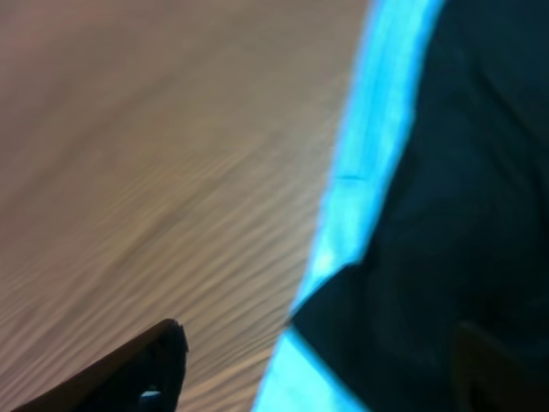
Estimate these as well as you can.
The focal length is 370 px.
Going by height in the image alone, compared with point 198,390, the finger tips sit higher.
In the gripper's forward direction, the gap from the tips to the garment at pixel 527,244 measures 98 millimetres.
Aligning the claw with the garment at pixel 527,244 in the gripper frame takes 111 millimetres to the right and 29 millimetres down.
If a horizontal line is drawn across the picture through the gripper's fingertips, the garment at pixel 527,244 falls above it.
